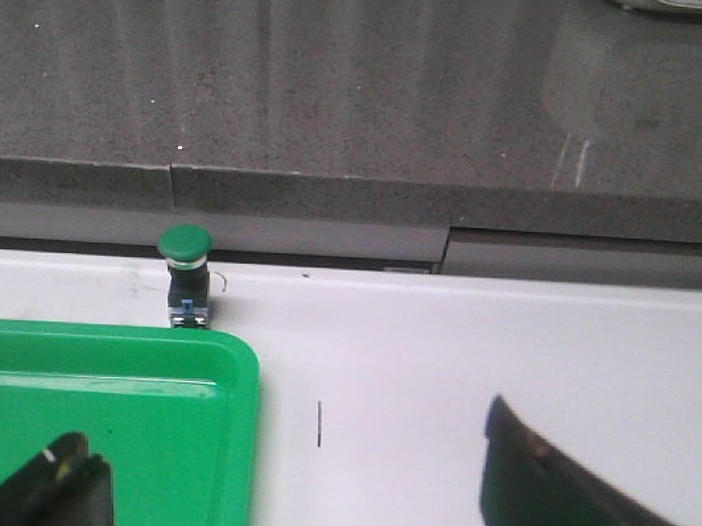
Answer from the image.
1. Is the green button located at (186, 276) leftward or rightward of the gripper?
Left.
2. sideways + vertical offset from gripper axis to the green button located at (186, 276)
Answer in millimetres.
Left by 71mm and down by 77mm.
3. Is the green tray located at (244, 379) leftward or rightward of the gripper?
Left.
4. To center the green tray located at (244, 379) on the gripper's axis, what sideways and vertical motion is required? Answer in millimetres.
Left by 27mm and down by 130mm.
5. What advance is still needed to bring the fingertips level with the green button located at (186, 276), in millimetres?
341mm.
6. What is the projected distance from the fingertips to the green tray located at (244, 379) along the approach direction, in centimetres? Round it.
28cm.
